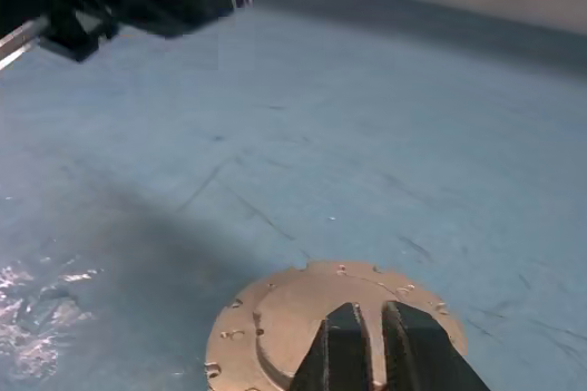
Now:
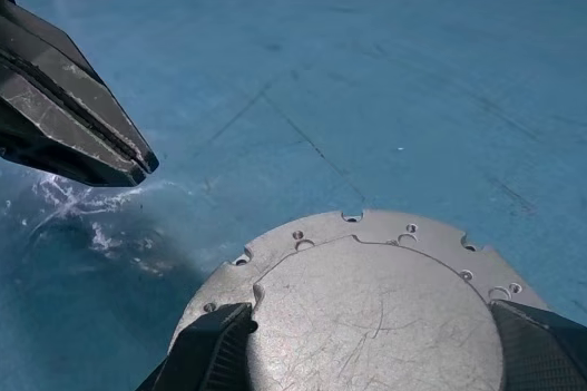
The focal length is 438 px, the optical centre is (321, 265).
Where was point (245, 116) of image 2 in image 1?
[202, 194]
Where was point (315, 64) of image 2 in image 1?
[255, 151]
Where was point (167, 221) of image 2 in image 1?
[150, 282]
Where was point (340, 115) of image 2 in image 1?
[281, 192]
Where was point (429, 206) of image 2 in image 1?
[358, 259]
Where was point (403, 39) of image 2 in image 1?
[322, 131]
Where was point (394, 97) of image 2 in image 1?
[322, 177]
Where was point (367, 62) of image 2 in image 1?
[296, 150]
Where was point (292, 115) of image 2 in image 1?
[242, 193]
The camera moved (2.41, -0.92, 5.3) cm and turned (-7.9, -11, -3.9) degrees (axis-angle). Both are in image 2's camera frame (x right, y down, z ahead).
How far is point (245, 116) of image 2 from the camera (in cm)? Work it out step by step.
In image 1: (202, 194)
Lens distortion: small
Without the rotation = (202, 194) rotated by (7.9, 11, 3.9) degrees = (294, 128)
Shift in x = 294 - 245 = 49 px
Pixels from centre = 294 - 321 = -27 px
Depth = (focal length × move right - pixels from centre × move ahead) / shift = (438 × 2.41 - (-27) × 5.3) / 49 = (1055.58 - (-143.1)) / 49 = 1198.68 / 49 = 24.5 cm
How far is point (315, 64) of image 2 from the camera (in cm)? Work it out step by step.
In image 1: (255, 151)
Lens distortion: small
Without the rotation = (255, 151) rotated by (7.9, 11, 3.9) degrees = (349, 83)
Shift in x = 349 - 315 = 34 px
Pixels from centre = 349 - 321 = 28 px
Depth = (focal length × move right - pixels from centre × move ahead) / shift = (438 × 2.41 - 28 × 5.3) / 34 = (1055.58 - 148.4) / 34 = 907.18 / 34 = 26.7 cm
